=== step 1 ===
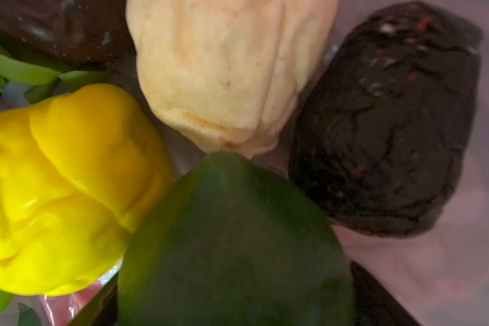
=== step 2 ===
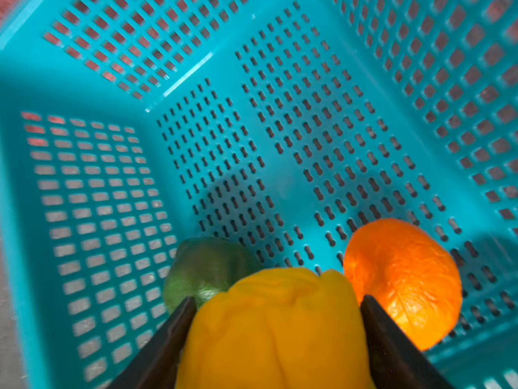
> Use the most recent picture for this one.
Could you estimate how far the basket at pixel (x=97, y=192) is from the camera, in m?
Somewhere near 0.18 meters.
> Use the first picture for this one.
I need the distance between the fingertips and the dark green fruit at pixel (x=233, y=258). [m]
0.04 meters in a straight line.
